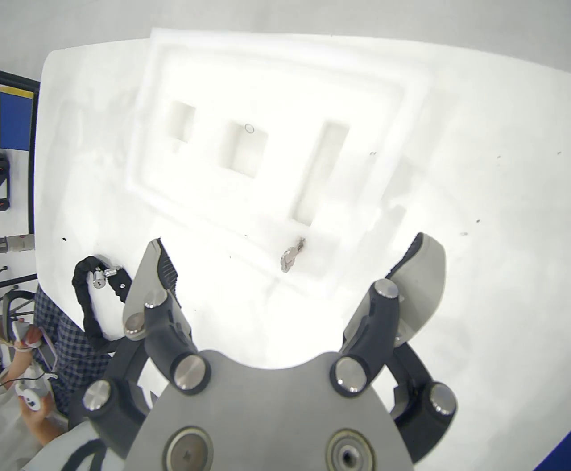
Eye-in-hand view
Is the surface at (373,325) more than 10 centimetres from where the picture was taken? No
Depth estimate for the surface at (329,201), please. Answer in a sentence. The surface at (329,201) sits about 19.5 centimetres away.
Distance from camera: which is greater, the surface at (271,176) or the surface at (175,201)? Answer in a sentence. I'd go with the surface at (175,201).
Can you estimate how far the surface at (175,201) is from the surface at (373,325)? Tell me briefly. 30.7 centimetres
Let me know the depth of the surface at (479,329). Tell me briefly. Roughly 18.3 centimetres.
